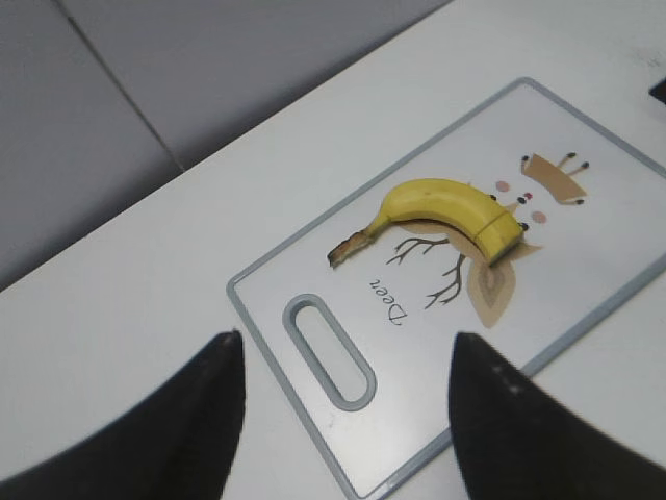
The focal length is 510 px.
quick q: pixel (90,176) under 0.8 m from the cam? Yes.
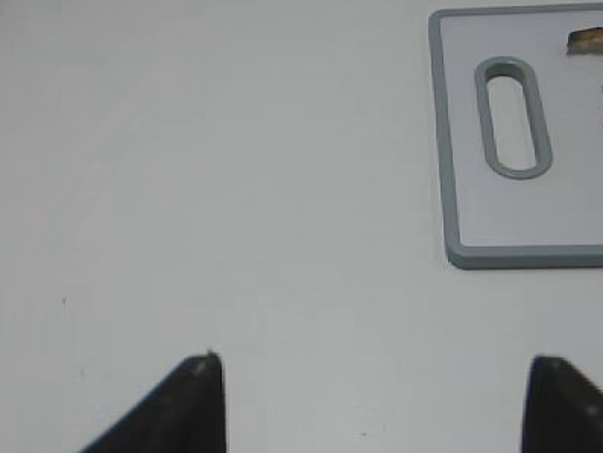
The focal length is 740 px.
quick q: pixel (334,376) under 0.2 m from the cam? No.
